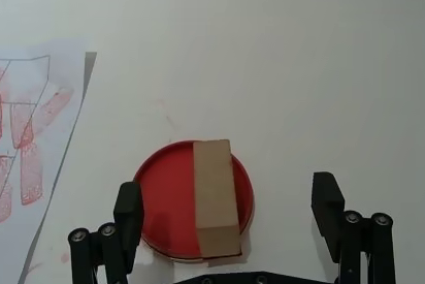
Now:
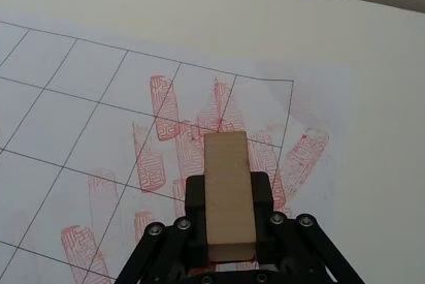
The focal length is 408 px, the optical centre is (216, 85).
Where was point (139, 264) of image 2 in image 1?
on the gripper
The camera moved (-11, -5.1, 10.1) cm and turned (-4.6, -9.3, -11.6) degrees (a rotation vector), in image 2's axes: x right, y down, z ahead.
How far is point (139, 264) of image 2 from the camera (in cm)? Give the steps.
In image 1: it moves with the camera, so can't triangulate
Depth ≈ 13.3 cm
